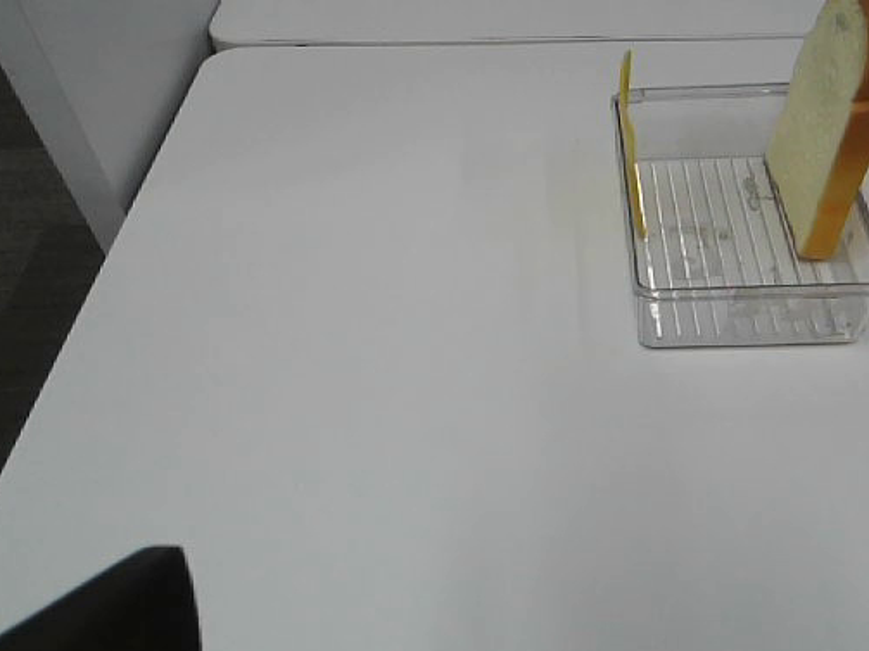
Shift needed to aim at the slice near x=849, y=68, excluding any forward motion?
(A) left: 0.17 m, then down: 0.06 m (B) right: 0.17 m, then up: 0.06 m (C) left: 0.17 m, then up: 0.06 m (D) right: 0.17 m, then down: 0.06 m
(B) right: 0.17 m, then up: 0.06 m
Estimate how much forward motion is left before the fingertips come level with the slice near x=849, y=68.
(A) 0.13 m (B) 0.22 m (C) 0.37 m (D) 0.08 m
(C) 0.37 m
